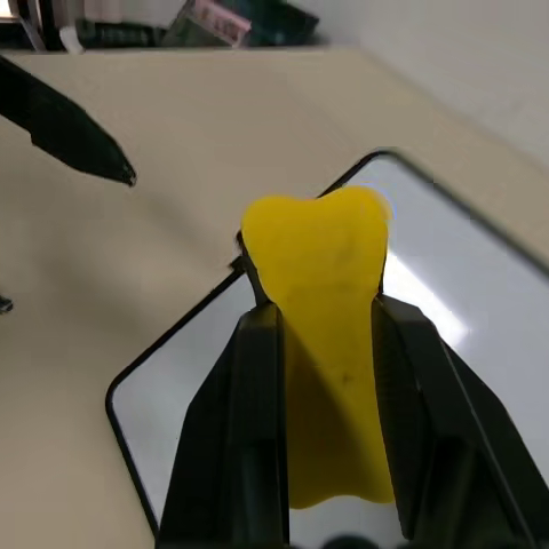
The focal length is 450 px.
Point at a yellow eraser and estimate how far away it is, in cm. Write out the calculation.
Location: (319, 269)
Edge pixels: (313, 199), (332, 496)
Size in the image = sqrt((332 - 313)^2 + (496 - 199)^2) = 298 px
True size: about 6.6 cm
Depth = focal length * true size / size in the image = 450 * 6.6 / 298 = 10.0 cm
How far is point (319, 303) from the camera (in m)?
0.101
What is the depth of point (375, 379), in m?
0.097
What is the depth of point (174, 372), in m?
0.232
